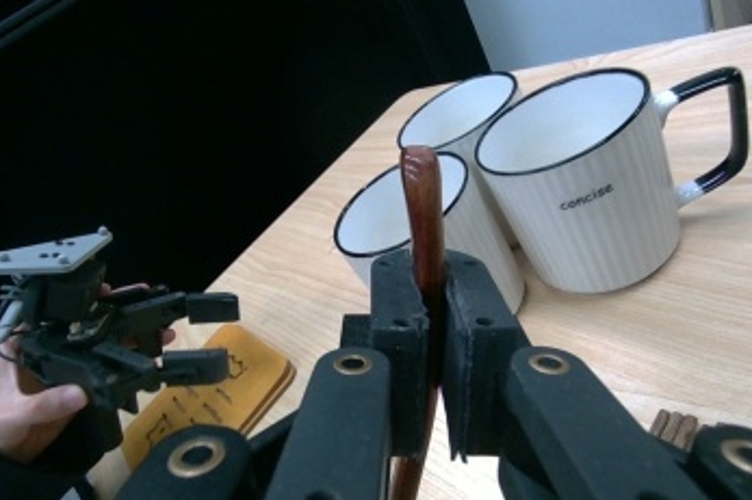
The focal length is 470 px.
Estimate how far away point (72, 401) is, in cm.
28.8
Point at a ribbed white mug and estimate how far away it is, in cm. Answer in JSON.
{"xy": [579, 167], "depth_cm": 20.9}
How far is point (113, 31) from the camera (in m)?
1.115
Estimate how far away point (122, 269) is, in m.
1.193
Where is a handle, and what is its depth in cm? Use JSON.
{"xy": [724, 76], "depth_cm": 21.7}
